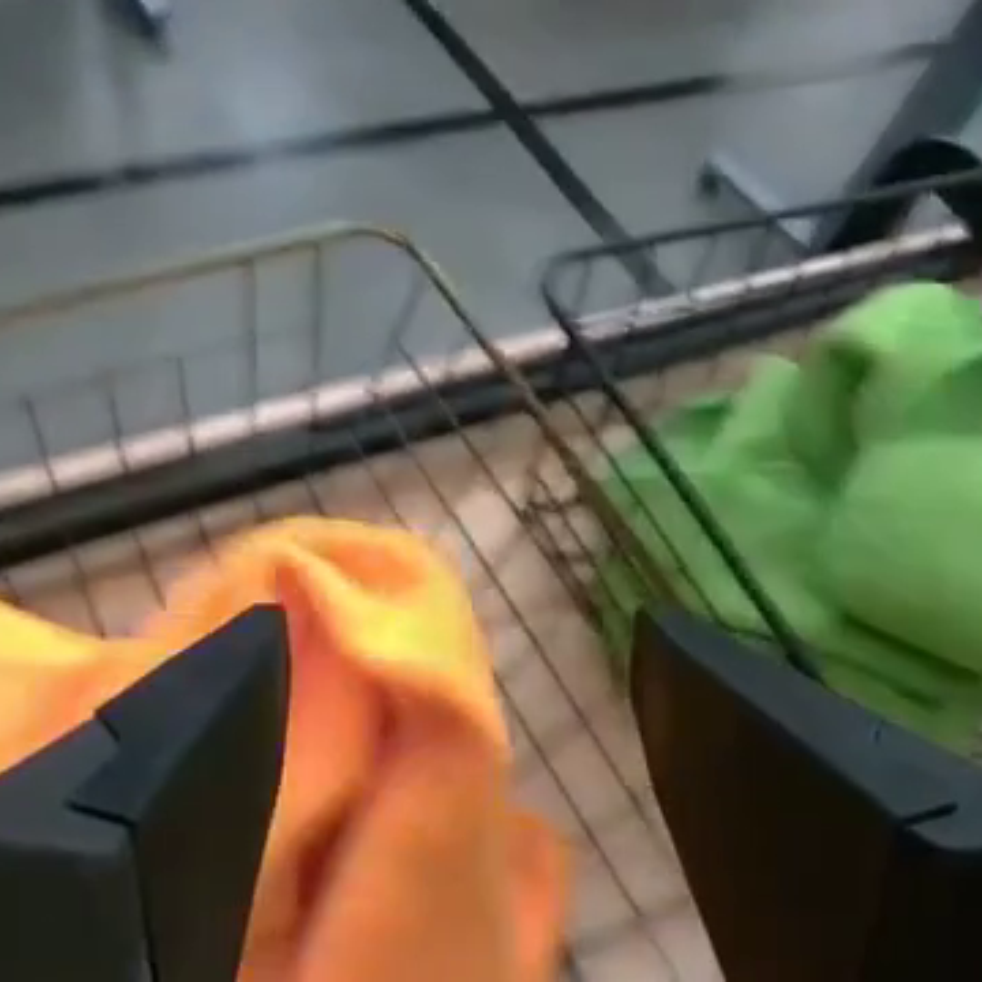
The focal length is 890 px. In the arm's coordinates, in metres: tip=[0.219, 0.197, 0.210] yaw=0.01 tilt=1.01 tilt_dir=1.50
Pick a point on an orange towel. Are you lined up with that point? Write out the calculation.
Orange towel: at (413, 882)
Going straight down, the gripper lands at: (369, 907)
Error right in the picture: about 0.011 m
Error up in the picture: about 0.006 m
Picture right, in the arm's axes = (cos(yaw), sin(yaw)) = (cos(0.01), sin(0.01)) = (1.000, 0.010)
Picture up, in the arm's axes = (-sin(yaw), cos(yaw)) = (-0.010, 1.000)
Move = error right * picture right + error up * picture up = 0.011 * (1.000, 0.010) + 0.006 * (-0.010, 1.000) = (0.011, 0.006) m
Goal = tip + move = (0.219, 0.197) + (0.011, 0.006) = (0.230, 0.203) m
Length of the move = sqrt(0.011^2 + 0.006^2) = 0.013 m
Lined up (within 0.02 m)? 0.013 < 0.02, so yes
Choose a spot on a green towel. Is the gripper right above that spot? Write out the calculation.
Green towel: at (950, 478)
Going straight down, the gripper lands at: (369, 907)
Error right in the picture: about 0.180 m
Error up in the picture: about 0.124 m
Picture right, in the arm's axes = (cos(yaw), sin(yaw)) = (cos(0.01), sin(0.01)) = (1.000, 0.010)
Picture up, in the arm's axes = (-sin(yaw), cos(yaw)) = (-0.010, 1.000)
Move = error right * picture right + error up * picture up = 0.180 * (1.000, 0.010) + 0.124 * (-0.010, 1.000) = (0.179, 0.126) m
Goal = tip + move = (0.219, 0.197) + (0.179, 0.126) = (0.398, 0.323) m
Length of the move = sqrt(0.179^2 + 0.126^2) = 0.219 m
Lined up (within 0.02 m)? 0.219 >= 0.02, so no
